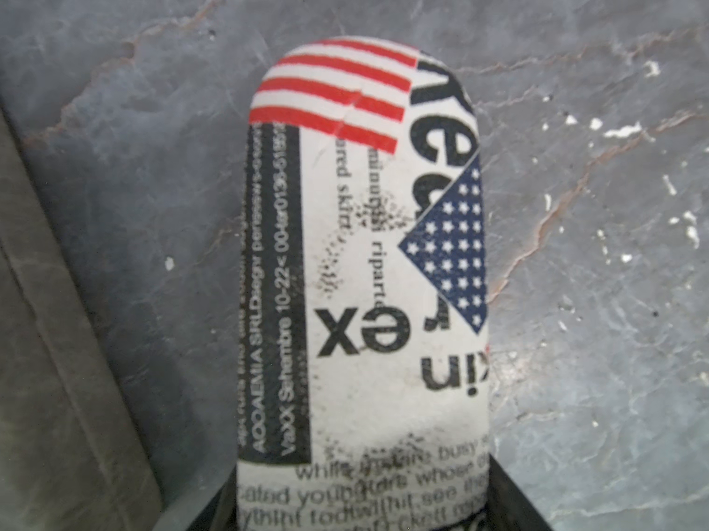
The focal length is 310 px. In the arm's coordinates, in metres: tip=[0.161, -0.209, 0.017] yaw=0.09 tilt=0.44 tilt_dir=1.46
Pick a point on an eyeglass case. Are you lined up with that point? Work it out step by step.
Eyeglass case: pixel (362, 288)
Going straight down, the gripper lands at: (367, 435)
Error right in the picture: about -0.004 m
Error up in the picture: about 0.050 m
Picture right, in the arm's axes = (cos(yaw), sin(yaw)) = (cos(0.09), sin(0.09)) = (0.996, 0.090)
Picture up, in the arm's axes = (-sin(yaw), cos(yaw)) = (-0.090, 0.996)
Move = error right * picture right + error up * picture up = -0.004 * (0.996, 0.090) + 0.050 * (-0.090, 0.996) = (-0.008, 0.049) m
Target = tip + move = (0.161, -0.209) + (-0.008, 0.049) = (0.153, -0.160) m
Length of the move = sqrt((-0.008)^2 + 0.049^2) = 0.050 m
Lined up (within 0.02 m)? 0.050 >= 0.02, so no
